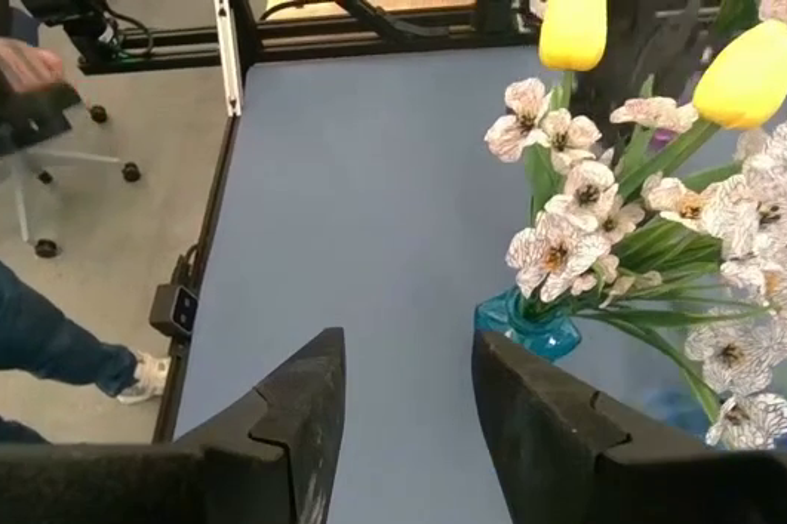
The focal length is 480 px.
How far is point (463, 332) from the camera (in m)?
0.500
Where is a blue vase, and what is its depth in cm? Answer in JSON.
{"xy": [547, 338], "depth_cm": 38.8}
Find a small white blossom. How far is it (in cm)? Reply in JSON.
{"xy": [755, 419], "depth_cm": 19.4}
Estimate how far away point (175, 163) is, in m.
1.817
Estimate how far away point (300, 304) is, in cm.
53.5
